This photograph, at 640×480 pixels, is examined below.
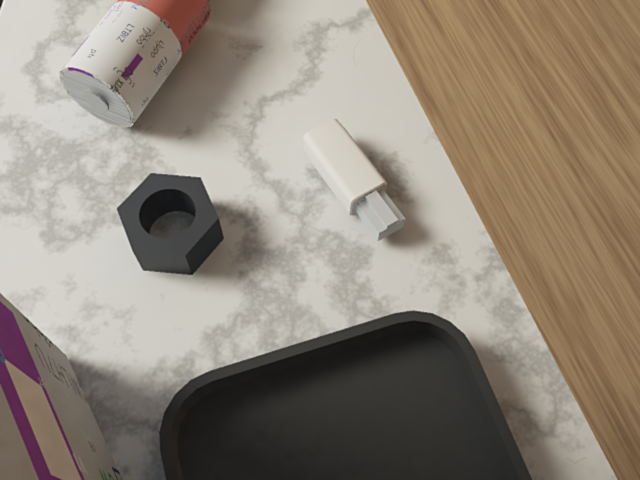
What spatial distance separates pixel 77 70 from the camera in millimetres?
262

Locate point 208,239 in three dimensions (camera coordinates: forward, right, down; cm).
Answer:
(25.4, -4.0, 0.0)

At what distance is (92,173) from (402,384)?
0.477 feet

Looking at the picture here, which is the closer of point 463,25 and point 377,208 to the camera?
point 463,25

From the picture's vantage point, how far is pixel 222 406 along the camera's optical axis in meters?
0.235

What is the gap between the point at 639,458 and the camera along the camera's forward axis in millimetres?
211

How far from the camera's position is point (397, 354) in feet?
0.799

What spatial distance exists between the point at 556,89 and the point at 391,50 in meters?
0.128

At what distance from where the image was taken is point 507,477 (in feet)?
0.740

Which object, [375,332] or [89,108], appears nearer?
[375,332]

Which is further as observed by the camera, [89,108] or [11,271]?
[89,108]

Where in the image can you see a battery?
(131,56)

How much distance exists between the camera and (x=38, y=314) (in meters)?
0.252

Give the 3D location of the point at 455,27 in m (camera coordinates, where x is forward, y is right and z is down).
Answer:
(0.240, 0.046, -0.072)

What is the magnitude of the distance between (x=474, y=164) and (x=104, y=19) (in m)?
0.153

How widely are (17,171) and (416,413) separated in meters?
0.179

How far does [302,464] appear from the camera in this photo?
22.7 centimetres

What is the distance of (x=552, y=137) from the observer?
0.661 ft
